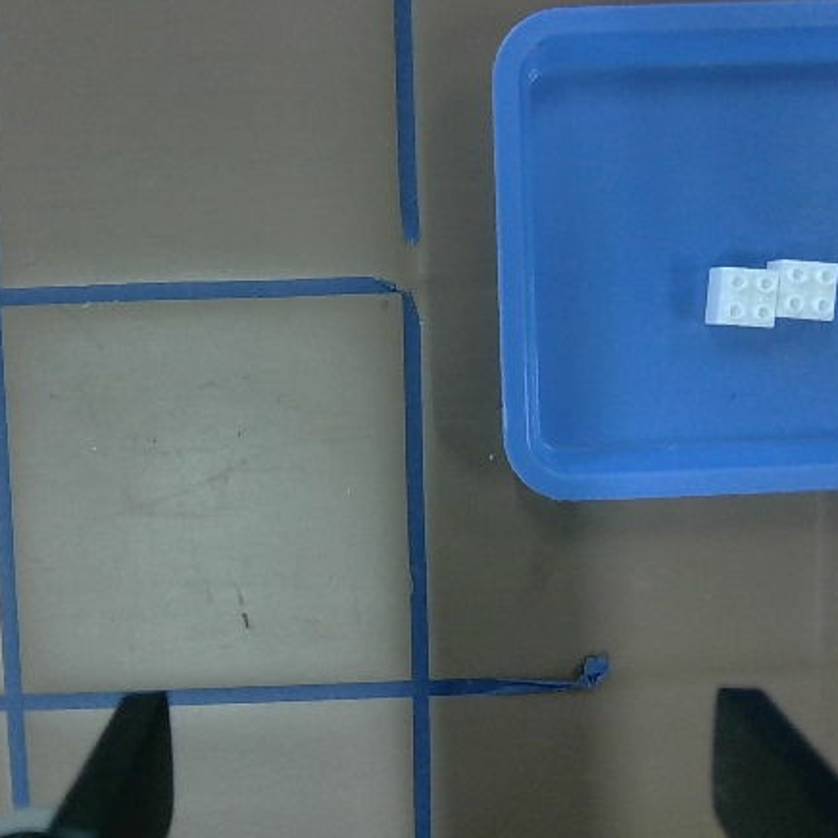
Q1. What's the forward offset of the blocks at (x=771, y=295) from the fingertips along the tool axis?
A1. around 34.3 centimetres

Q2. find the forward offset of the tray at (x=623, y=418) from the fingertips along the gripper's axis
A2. around 36.2 centimetres

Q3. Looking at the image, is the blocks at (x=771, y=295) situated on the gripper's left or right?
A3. right

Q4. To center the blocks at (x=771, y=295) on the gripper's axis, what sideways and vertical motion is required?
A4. right: 20.7 centimetres, up: 6.9 centimetres

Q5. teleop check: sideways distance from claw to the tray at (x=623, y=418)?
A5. right: 13.1 centimetres

